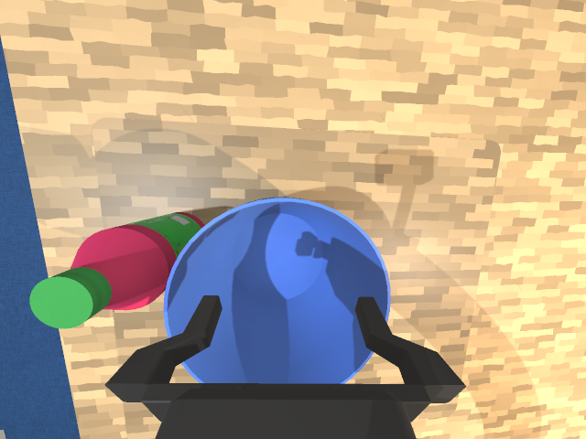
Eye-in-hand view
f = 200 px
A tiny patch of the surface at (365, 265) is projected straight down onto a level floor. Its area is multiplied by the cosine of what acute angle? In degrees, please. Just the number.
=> 87
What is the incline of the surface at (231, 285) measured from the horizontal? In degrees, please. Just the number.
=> 66
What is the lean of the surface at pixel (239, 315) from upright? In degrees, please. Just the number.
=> 17
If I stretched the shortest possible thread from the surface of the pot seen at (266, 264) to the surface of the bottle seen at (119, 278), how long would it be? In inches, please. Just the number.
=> 0.3
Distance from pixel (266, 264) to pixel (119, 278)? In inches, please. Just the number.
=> 6.1
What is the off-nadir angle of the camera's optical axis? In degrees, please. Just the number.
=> 10
